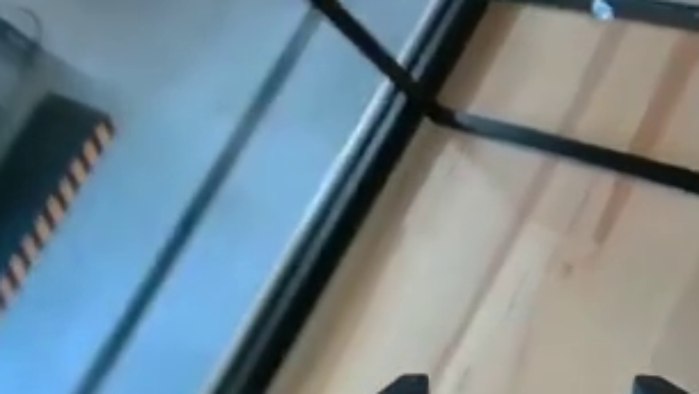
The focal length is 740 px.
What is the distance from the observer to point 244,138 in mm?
2042

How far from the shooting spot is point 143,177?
223.1 centimetres

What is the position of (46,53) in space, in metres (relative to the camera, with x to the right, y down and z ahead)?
(-1.063, -0.500, 2.941)

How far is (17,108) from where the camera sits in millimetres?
2877

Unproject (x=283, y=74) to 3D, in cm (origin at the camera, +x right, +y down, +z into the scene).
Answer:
(-16.5, -32.0, 207.7)

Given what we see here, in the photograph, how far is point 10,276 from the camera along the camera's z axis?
238.6cm

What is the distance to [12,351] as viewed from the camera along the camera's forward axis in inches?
86.80

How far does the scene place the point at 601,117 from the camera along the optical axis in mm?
372

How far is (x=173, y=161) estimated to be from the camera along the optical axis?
2.185 m

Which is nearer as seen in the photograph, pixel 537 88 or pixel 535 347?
pixel 535 347

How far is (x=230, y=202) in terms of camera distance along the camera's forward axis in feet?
6.401

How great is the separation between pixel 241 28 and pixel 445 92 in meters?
1.935

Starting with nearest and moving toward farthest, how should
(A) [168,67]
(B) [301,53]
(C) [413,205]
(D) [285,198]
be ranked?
(C) [413,205] < (D) [285,198] < (B) [301,53] < (A) [168,67]

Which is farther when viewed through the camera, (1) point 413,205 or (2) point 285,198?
(2) point 285,198

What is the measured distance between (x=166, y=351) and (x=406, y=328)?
5.104 ft

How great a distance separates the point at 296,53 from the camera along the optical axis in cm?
208.6

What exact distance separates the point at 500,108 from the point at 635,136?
0.083 metres

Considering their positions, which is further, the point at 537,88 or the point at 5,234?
the point at 5,234

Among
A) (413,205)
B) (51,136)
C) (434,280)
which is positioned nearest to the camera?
(434,280)

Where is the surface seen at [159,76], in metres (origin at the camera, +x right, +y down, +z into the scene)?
(-0.563, -0.357, 2.440)

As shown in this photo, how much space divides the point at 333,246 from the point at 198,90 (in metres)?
1.926

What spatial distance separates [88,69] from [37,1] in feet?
2.204

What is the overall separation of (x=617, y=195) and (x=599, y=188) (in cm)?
1.1
